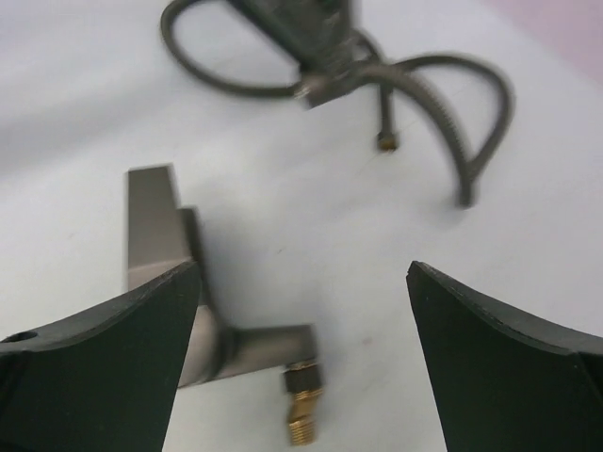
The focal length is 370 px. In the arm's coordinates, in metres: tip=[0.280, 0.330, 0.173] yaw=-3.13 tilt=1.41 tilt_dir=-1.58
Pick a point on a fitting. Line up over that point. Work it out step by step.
Fitting: pixel (302, 376)
Spot straight below the gripper: (290, 342)
Offset right in the image ≈ 0.009 m
Offset up in the image ≈ -0.022 m
Image right, in the arm's axes = (cos(yaw), sin(yaw)) = (cos(-3.13), sin(-3.13)) = (-1.000, -0.012)
Image up, in the arm's axes = (-sin(yaw), cos(yaw)) = (0.012, -1.000)
Move = offset right × image right + offset up × image up = 0.009 × (-1.000, -0.012) + (-0.022) × (0.012, -1.000) = (-0.009, 0.022) m
Target = tip + move = (0.280, 0.330) + (-0.009, 0.022) = (0.271, 0.352) m
Length of the move = √((-0.009)² + 0.022²) = 0.024 m
Lined up already (within 0.02 m)? 0.024 ≥ 0.02, so no
